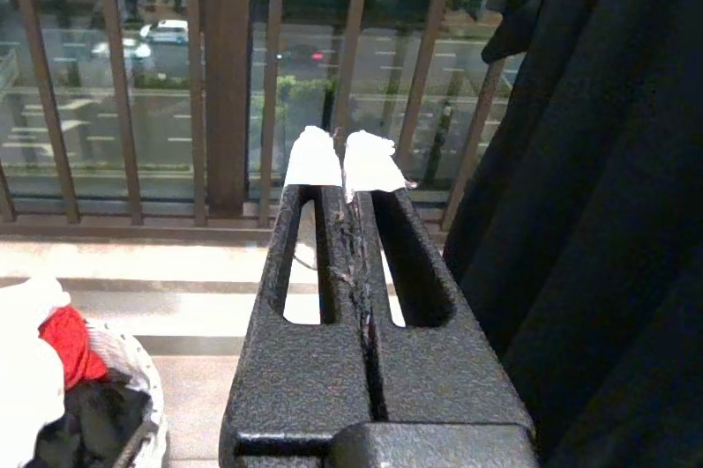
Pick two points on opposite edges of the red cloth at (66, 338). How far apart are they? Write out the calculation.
Physical size: about 11.1 cm
Endpoints: (54, 312), (86, 379)
Size in the image = sqrt((86 - 54)^2 + (379 - 312)^2) = 74 px
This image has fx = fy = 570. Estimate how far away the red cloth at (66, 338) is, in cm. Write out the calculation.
Distance = focal length * physical size / size in the image = 570 * 11.1 / 74 = 85.5 cm
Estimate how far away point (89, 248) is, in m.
1.16
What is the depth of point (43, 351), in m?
0.78
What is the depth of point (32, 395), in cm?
75.1
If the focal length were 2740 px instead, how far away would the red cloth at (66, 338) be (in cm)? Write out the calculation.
Distance = focal length * physical size / size in the image = 2740 * 11.1 / 74 = 411.0 cm
